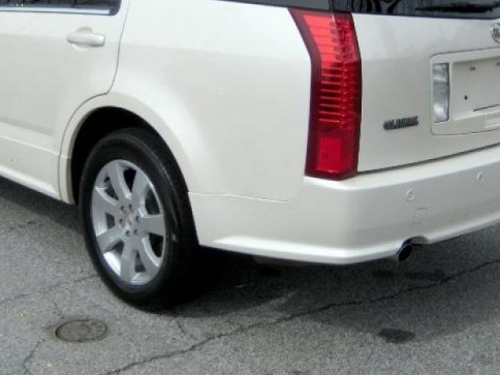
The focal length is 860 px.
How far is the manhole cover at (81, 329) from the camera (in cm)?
367.0
